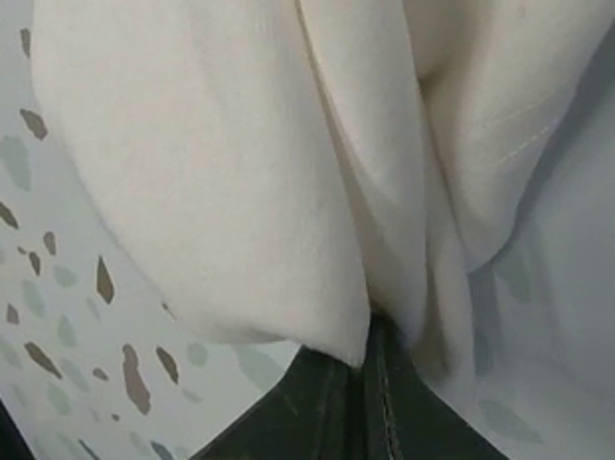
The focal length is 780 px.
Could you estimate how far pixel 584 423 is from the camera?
14.4 cm

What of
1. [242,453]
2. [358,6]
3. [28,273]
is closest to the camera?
[242,453]

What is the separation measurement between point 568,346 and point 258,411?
6.7cm

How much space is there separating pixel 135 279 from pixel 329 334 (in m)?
0.120

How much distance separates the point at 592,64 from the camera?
11.1 cm

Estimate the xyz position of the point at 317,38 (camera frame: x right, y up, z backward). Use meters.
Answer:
(0.002, 0.027, -0.109)

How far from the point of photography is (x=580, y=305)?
0.132 meters

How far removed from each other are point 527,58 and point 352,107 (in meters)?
0.025

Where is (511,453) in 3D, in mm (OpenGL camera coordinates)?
(43, -47, -161)

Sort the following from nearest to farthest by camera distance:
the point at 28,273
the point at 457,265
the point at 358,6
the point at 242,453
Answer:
the point at 242,453
the point at 358,6
the point at 457,265
the point at 28,273

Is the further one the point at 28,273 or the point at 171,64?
the point at 28,273

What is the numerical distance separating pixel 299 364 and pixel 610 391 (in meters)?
0.059

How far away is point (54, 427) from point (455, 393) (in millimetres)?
223

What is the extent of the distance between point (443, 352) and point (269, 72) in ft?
0.212

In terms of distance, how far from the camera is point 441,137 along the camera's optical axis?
0.408ft

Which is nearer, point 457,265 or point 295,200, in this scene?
point 295,200

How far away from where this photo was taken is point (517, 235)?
134 millimetres

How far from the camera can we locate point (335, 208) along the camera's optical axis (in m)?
0.114

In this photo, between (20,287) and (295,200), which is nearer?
(295,200)

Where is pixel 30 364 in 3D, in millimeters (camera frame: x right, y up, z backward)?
(-107, -52, -308)

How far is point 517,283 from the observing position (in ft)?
0.455

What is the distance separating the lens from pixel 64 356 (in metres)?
0.284

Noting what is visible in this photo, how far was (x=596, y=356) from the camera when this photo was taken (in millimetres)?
135
